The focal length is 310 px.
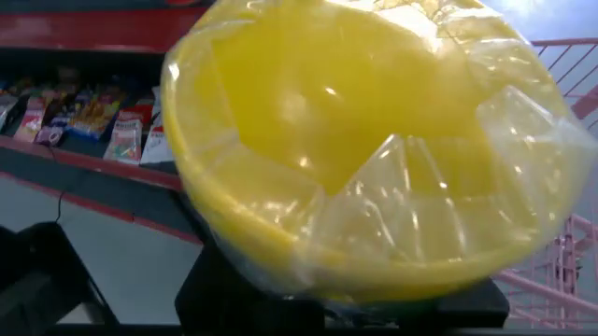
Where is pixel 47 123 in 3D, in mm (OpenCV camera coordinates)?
(-790, -144, 969)

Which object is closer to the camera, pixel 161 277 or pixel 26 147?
pixel 26 147

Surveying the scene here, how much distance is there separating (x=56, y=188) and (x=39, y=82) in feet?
1.67

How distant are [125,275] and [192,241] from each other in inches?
12.01

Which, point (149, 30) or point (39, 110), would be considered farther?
point (39, 110)

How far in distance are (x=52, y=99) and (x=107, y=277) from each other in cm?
68.5

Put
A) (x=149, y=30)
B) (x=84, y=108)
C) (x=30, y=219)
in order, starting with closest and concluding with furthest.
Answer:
1. (x=149, y=30)
2. (x=84, y=108)
3. (x=30, y=219)

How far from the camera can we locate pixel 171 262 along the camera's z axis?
3.821 feet

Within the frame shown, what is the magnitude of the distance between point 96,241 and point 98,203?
0.16 meters

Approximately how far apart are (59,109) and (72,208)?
1.987ft

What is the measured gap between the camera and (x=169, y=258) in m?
1.18

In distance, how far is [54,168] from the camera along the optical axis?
1.45 meters

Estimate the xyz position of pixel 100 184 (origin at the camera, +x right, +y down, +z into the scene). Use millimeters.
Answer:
(-854, 67, 1332)

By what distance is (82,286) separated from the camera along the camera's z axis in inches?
18.73

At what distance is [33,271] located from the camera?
0.47 m

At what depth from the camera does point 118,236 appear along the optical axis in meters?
1.27

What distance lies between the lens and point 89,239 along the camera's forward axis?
129.8cm

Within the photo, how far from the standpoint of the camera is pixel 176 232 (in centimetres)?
114.8

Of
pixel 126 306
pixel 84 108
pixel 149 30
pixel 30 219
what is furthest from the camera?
pixel 30 219

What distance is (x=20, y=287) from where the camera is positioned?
0.46m

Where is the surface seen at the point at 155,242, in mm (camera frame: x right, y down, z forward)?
(-562, 292, 1221)

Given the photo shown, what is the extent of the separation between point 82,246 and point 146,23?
131.9cm

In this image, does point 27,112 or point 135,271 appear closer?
point 27,112
